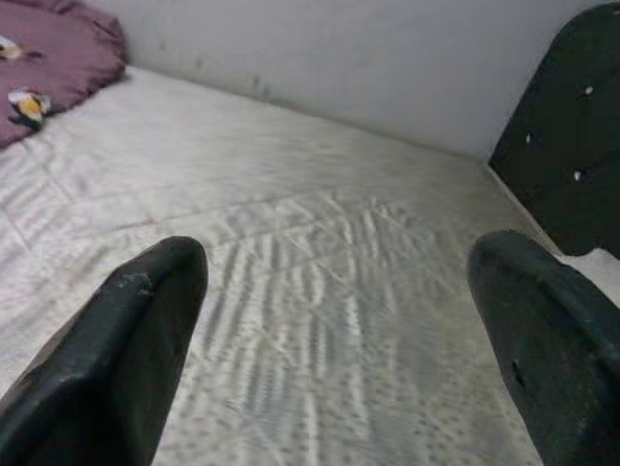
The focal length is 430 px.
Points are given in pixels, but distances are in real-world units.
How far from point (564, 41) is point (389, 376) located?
1.149 metres

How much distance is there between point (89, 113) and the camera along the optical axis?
0.979 meters

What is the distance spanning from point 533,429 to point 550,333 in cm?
2.0

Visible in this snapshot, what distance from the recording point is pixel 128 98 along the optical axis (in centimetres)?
110.6

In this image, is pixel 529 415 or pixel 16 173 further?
pixel 16 173

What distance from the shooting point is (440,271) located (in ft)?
2.711

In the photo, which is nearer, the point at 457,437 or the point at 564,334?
the point at 564,334

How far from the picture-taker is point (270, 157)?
3.411ft

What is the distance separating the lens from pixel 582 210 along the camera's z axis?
100.0 centimetres

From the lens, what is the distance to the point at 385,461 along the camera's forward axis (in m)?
0.471

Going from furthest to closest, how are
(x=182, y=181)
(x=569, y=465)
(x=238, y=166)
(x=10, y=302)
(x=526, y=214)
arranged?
(x=526, y=214), (x=238, y=166), (x=182, y=181), (x=10, y=302), (x=569, y=465)

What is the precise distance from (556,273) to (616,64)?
121.8 cm

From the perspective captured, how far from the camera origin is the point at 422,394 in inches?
22.23

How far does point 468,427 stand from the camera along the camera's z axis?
53.9cm

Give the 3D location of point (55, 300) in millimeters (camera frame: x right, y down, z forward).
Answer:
(-320, 85, 532)

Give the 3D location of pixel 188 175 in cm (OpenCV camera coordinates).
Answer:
(-25.0, -11.9, 87.1)

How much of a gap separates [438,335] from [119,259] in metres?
0.502

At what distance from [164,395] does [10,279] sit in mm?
583

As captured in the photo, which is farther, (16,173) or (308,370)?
(16,173)

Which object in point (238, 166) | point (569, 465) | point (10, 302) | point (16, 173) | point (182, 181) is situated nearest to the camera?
point (569, 465)

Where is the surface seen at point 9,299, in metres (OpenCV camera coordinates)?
(-0.367, 0.081, 0.517)

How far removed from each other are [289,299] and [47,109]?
689 mm

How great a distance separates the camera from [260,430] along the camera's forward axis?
0.461 m
